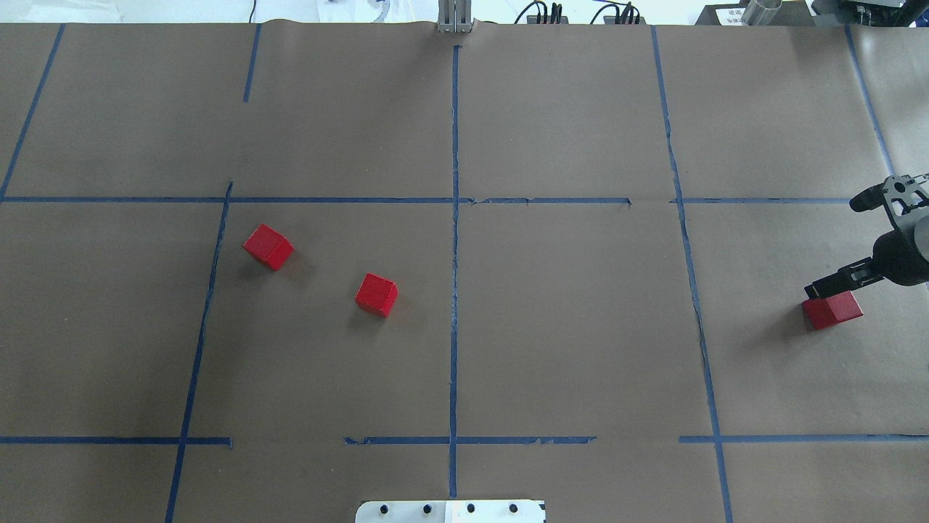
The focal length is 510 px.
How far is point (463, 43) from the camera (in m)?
1.020
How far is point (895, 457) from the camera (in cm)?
75.8
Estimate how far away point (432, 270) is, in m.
0.853
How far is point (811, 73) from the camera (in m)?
0.997
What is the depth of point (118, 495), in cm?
72.6
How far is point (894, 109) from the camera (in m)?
0.978
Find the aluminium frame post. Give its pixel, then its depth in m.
(454, 17), 0.991 m
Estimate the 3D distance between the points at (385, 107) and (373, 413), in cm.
56.2
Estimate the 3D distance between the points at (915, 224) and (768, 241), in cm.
24.9
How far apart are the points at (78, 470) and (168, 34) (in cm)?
81.5
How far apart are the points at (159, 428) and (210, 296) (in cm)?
20.9
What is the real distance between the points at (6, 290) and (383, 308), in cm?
61.9
